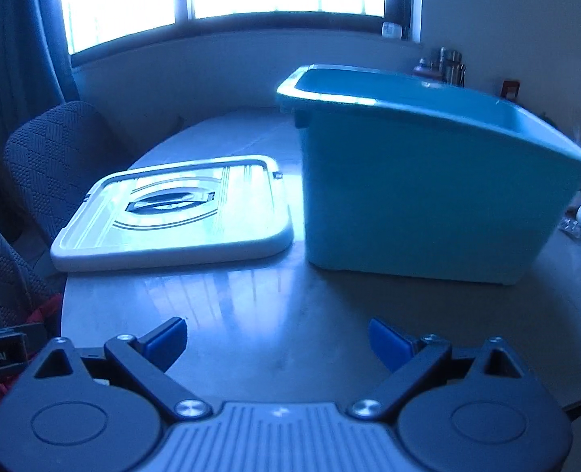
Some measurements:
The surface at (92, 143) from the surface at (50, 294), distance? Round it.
46 centimeters
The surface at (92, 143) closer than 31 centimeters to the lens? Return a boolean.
False
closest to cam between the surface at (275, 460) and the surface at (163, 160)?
The surface at (275, 460)
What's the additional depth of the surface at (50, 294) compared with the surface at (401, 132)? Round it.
37 centimeters
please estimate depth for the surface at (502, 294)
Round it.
27 centimeters
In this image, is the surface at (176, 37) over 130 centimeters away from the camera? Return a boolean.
False
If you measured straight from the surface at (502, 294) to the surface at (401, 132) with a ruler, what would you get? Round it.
22 centimeters
